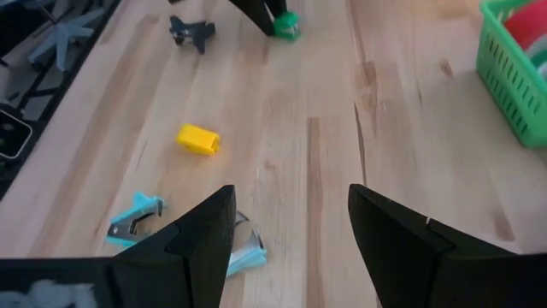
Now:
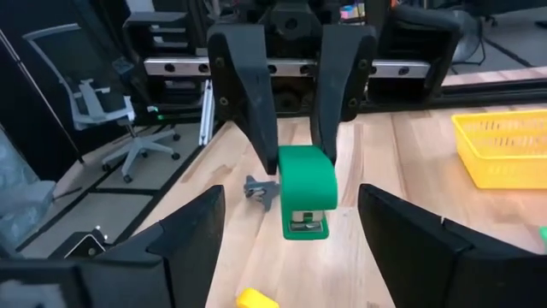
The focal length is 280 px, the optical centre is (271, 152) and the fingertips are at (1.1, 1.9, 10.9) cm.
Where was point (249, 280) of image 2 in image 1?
[189, 119]
